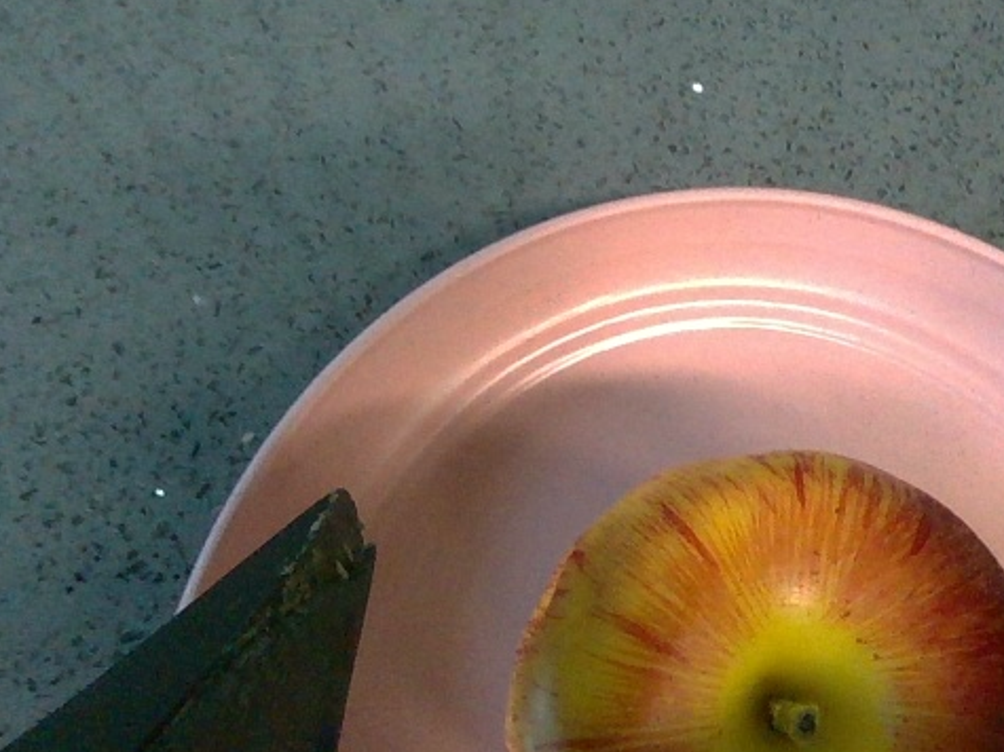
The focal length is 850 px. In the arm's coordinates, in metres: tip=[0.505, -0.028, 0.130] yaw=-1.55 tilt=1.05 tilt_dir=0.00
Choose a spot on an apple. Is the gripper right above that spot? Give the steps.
Apple: at (795, 649)
Spot straight below the gripper: (693, 515)
Error right in the image ≈ 0.012 m
Error up in the image ≈ -0.015 m
Image right, in the arm's axes = (cos(yaw), sin(yaw)) = (cos(-1.55), sin(-1.55)) = (0.021, -1.000)
Image up, in the arm's axes = (-sin(yaw), cos(yaw)) = (1.000, 0.021)
Move = error right · image right + error up · image up = 0.012 · (0.021, -1.000) + (-0.015) · (1.000, 0.021) = (-0.015, -0.012) m
Target = tip + move = (0.505, -0.028) + (-0.015, -0.012) = (0.490, -0.040) m
Distance to move = √((-0.015)² + (-0.012)²) = 0.019 m
Lined up (within 0.02 m)? 0.019 < 0.02, so yes
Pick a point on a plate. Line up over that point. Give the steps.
Plate: at (645, 313)
Spot straight below the gripper: (693, 515)
Error right in the image ≈ -0.002 m
Error up in the image ≈ 0.060 m
Image right, in the arm's axes = (cos(yaw), sin(yaw)) = (cos(-1.55), sin(-1.55)) = (0.021, -1.000)
Image up, in the arm's axes = (-sin(yaw), cos(yaw)) = (1.000, 0.021)
Move = error right · image right + error up · image up = -0.002 · (0.021, -1.000) + 0.060 · (1.000, 0.021) = (0.060, 0.003) m
Target = tip + move = (0.505, -0.028) + (0.060, 0.003) = (0.565, -0.025) m
Distance to move = √(0.060² + 0.003²) = 0.060 m
Lined up before the move (within 0.02 m)? 0.060 ≥ 0.02, so no
